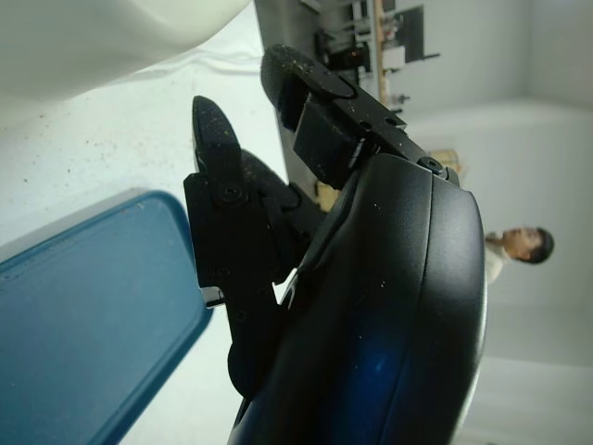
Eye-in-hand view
Which one is more in the foreground, pixel (405, 82) or pixel (368, 199)? pixel (368, 199)
Along the viewing direction, how far away is pixel (164, 100), in meters? approximately 0.29 m
Could you estimate how far pixel (561, 15) is from the camera, in meters? approximately 2.57 m
In this photo, does pixel (533, 411) lie less than 4.5 m from the point the shot was taken from? Write 1 for yes and 0 for no. 1
